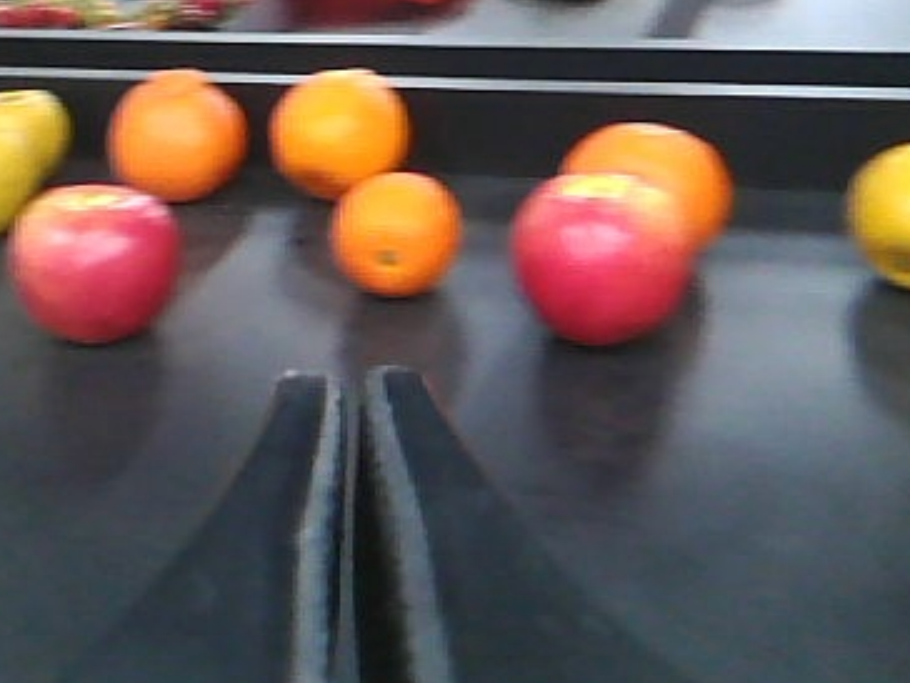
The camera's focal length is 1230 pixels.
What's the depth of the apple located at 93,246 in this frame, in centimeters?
approx. 68.6 cm
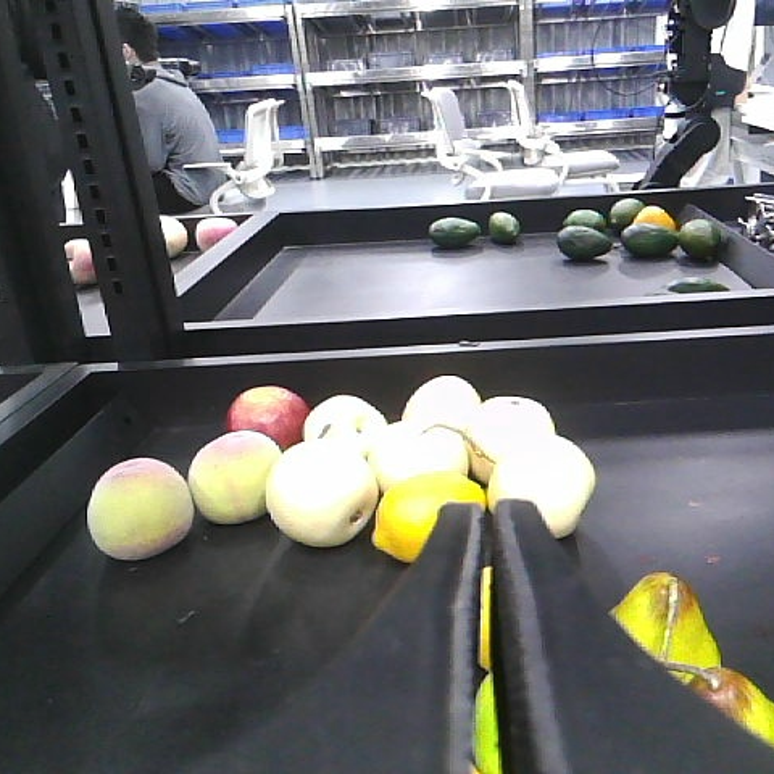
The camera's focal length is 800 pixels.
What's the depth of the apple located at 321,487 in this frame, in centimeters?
approx. 60.5 cm
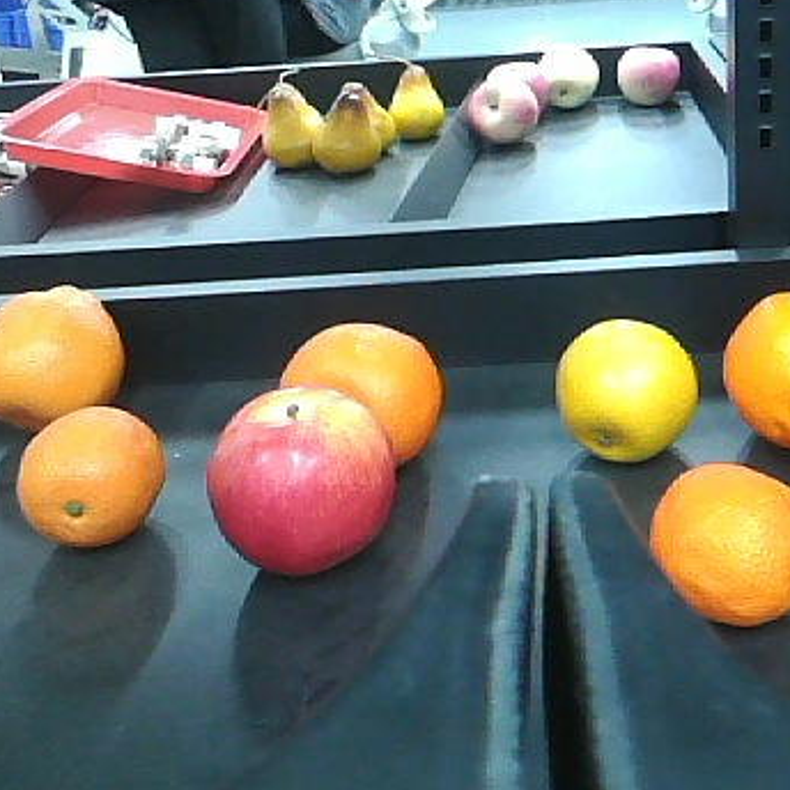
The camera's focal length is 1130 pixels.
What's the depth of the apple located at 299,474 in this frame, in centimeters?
approx. 55.7 cm
